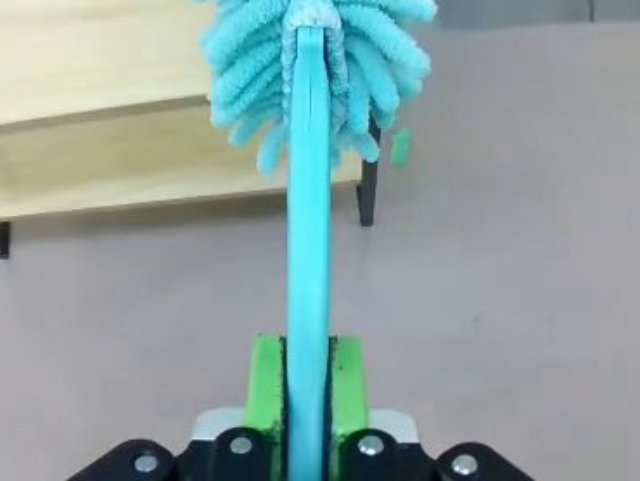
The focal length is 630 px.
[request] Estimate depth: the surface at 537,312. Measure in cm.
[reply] approximately 60 centimeters
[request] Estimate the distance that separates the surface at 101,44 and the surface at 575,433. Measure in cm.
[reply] approximately 56 centimeters
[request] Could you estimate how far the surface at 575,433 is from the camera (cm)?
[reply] approximately 58 centimeters
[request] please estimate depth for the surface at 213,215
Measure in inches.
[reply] approximately 25 inches
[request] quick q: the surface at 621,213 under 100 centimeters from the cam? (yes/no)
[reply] yes
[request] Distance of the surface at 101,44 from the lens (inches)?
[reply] approximately 11 inches
